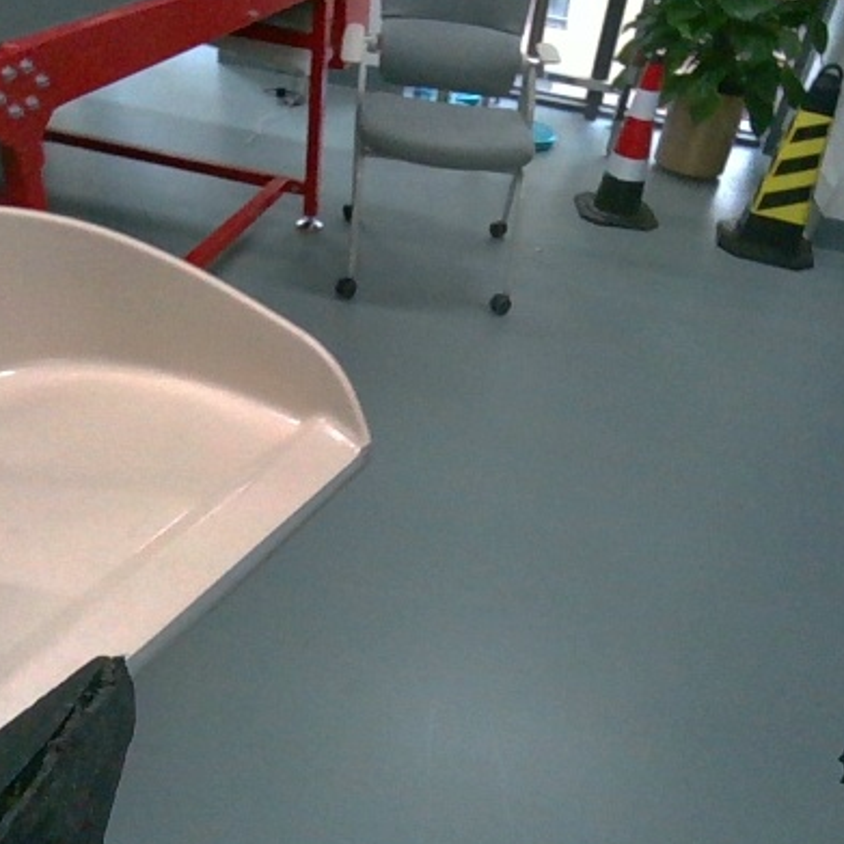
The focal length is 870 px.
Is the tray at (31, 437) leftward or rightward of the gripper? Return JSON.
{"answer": "left"}
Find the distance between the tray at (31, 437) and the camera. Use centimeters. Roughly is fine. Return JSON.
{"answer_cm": 29}
